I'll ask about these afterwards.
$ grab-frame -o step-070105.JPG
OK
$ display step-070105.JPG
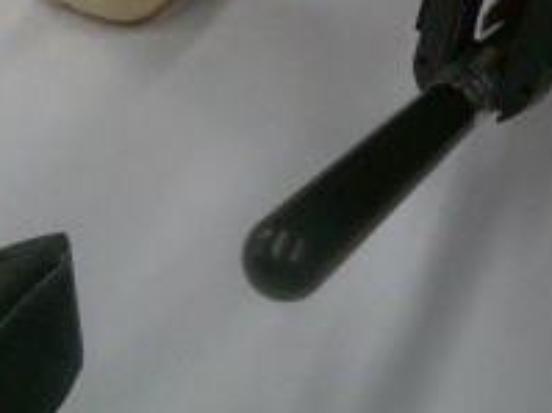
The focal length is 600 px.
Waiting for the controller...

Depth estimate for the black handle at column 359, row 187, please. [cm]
Looks like 12.2cm.

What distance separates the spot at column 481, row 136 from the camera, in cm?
I'd say 25.7cm.

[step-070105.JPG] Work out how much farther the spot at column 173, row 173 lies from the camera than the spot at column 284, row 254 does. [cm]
Around 13.9cm, I think.

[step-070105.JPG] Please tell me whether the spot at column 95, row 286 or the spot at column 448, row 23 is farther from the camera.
The spot at column 95, row 286, it's more distant.

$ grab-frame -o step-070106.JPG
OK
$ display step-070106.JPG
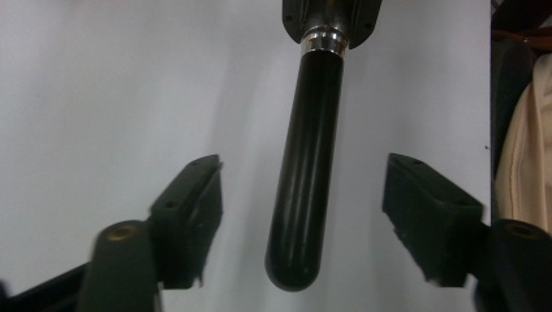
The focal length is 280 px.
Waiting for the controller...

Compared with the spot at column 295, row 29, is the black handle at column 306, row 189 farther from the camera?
No.

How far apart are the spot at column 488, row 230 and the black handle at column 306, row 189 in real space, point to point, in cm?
It comes to 4.6cm.

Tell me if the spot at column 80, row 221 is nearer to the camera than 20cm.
Yes.

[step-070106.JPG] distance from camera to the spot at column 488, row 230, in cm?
6.6cm from the camera.

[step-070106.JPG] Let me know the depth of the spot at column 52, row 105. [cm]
Estimated at 16.3cm.

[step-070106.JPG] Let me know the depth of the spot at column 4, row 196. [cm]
The spot at column 4, row 196 sits about 14.9cm away.

